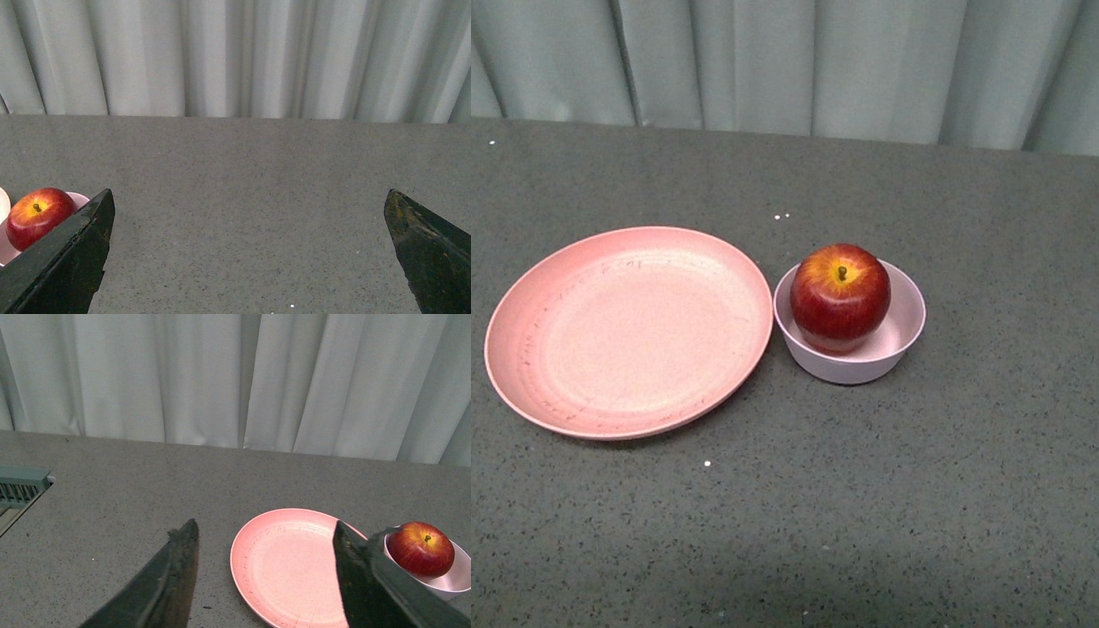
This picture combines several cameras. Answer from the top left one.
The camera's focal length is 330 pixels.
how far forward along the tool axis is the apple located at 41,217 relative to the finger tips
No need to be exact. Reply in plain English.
Along the gripper's pointing direction, the apple located at 41,217 lies ahead of the fingertips by 19 cm.
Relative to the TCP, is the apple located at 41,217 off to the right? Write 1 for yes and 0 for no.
0
